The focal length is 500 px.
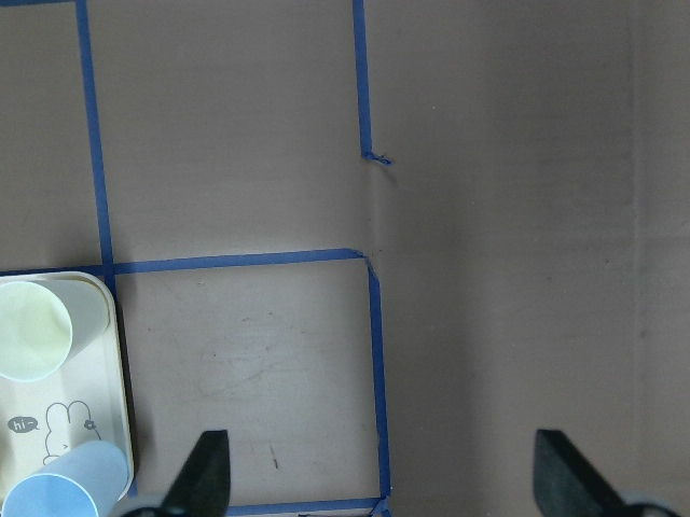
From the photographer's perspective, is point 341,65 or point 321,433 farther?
point 321,433

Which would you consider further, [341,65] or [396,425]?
[396,425]

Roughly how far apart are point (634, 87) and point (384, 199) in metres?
0.242

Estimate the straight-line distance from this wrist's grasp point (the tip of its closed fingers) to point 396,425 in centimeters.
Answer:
32.5

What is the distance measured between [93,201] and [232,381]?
0.206m

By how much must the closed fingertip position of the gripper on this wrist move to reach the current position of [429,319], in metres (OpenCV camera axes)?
(0.062, -0.002, 0.298)

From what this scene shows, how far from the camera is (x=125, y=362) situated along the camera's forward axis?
463 millimetres

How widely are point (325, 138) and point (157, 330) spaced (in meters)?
0.233

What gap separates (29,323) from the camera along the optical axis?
0.455m

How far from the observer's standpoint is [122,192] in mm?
448

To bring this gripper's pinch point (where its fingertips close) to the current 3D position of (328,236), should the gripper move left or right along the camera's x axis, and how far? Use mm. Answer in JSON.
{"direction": "left", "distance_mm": 31}

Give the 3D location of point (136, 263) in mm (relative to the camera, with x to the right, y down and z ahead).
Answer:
(-194, 5, 454)

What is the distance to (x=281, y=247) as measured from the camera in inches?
17.81

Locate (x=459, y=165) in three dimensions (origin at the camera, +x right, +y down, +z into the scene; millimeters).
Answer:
(98, -83, 445)

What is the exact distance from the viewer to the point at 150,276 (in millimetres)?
456

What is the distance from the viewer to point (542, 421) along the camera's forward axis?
0.468 metres

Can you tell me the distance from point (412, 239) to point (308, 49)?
0.626 feet

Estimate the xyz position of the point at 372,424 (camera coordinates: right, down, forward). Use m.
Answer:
(0.021, 0.157, 0.468)

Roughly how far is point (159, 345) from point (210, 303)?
0.063 m

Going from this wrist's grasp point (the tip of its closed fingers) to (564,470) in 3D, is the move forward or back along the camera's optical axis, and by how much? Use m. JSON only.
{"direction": "back", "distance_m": 0.035}

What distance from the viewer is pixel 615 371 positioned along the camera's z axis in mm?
464

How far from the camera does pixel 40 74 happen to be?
0.437 m

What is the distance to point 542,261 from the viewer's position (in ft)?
1.488

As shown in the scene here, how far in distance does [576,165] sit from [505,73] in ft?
0.339
